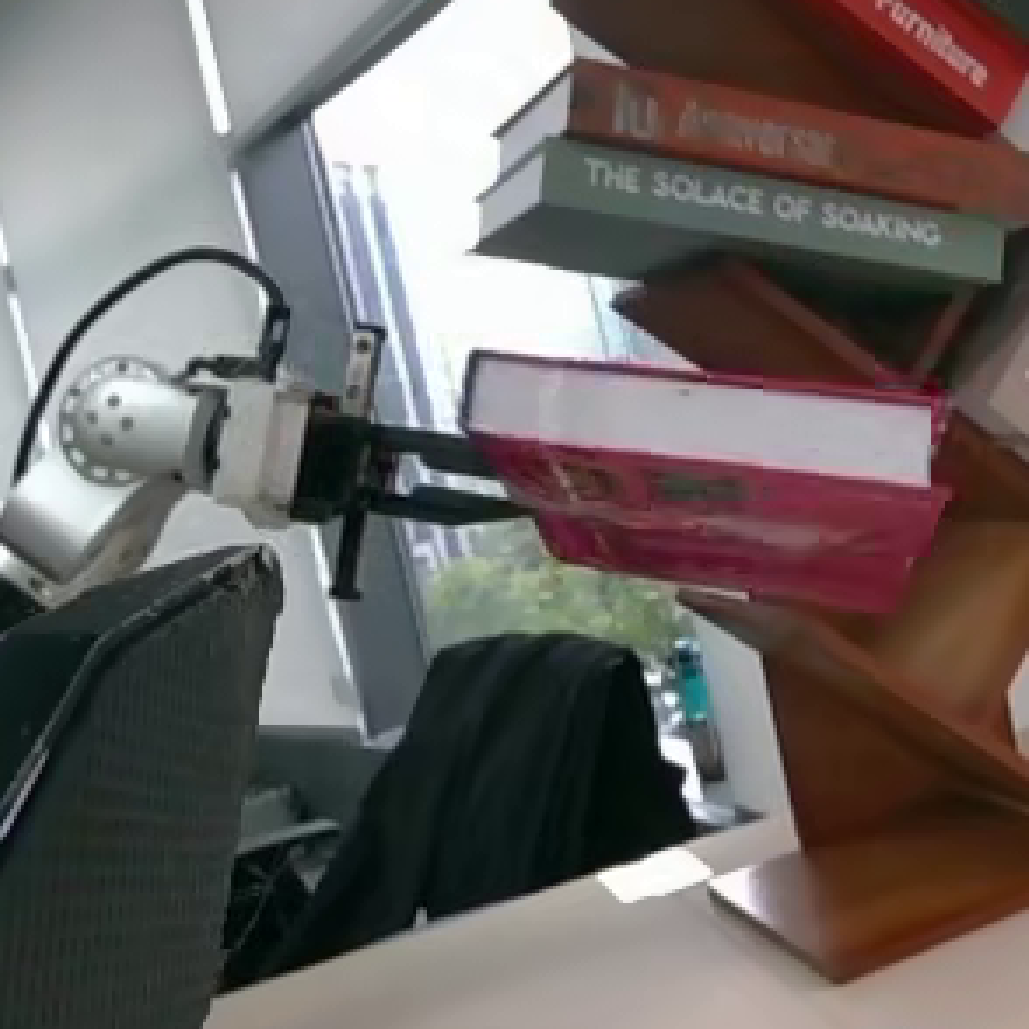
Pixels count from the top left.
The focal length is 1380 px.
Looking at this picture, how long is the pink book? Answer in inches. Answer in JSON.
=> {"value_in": 7.0}
